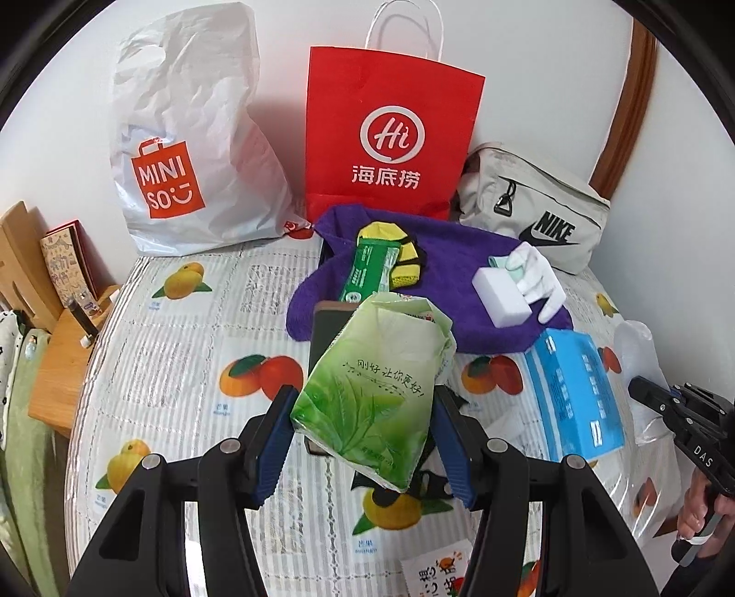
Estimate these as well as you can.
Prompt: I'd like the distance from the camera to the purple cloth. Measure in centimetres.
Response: 41.9 centimeters

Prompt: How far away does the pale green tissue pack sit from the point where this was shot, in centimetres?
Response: 10.6 centimeters

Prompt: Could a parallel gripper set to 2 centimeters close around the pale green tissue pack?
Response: no

